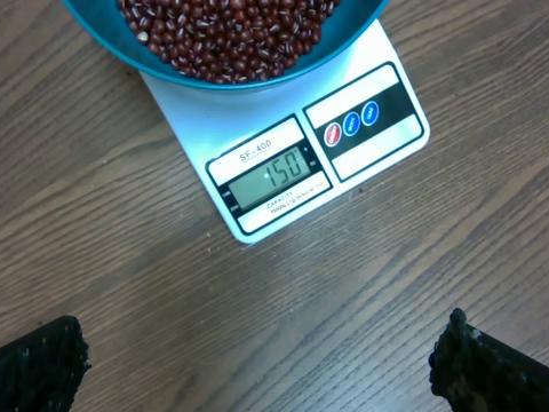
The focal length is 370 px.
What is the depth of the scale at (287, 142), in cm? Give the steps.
Physical span ≈ 15.1 cm
Edges: (191, 162), (393, 48)
Apparent span = √((393 − 191)² + (162 − 48)²) = 232 px
Depth = focal length × physical span / apparent span = 370 × 15.1 / 232 = 24.1 cm
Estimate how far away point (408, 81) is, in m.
0.245
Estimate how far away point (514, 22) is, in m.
0.267
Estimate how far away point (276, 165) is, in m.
0.243
